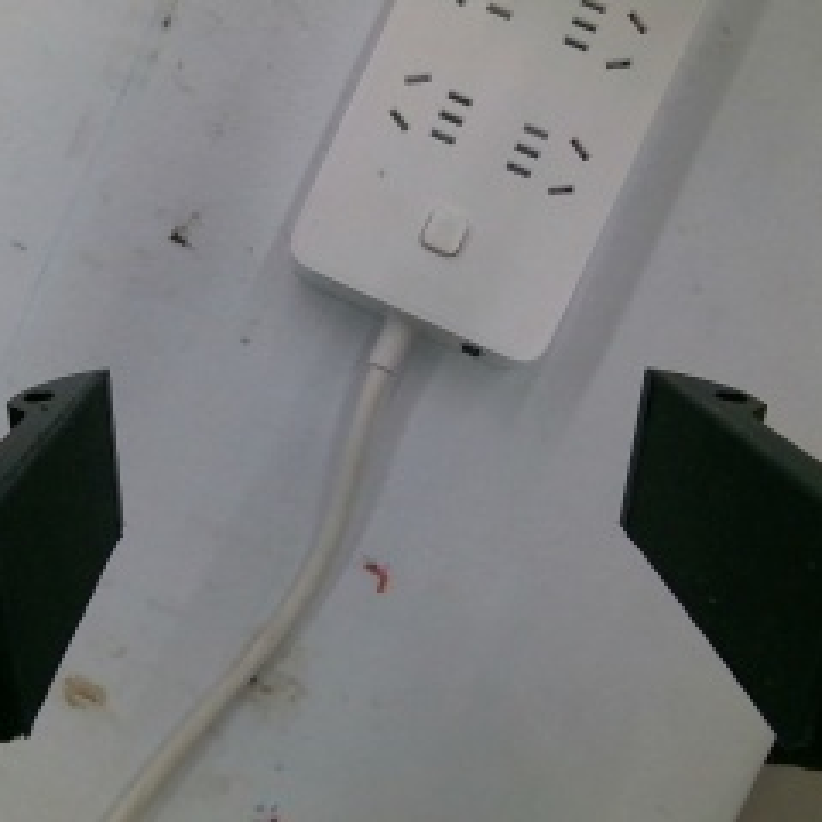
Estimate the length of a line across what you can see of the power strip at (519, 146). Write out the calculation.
Physical size: about 8.6 cm
Endpoints: (363, 74), (618, 191)
Apparent size = sqrt((618 - 363)^2 + (191 - 74)^2) = 281 px
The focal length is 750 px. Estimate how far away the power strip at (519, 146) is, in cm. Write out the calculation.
Depth = focal length * physical size / apparent size = 750 * 8.6 / 281 = 23.0 cm
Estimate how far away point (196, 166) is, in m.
0.261
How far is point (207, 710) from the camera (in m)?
0.260
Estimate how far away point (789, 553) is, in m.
0.077
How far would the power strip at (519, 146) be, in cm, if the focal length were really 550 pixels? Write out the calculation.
Depth = focal length * physical size / apparent size = 550 * 8.6 / 281 = 16.8 cm
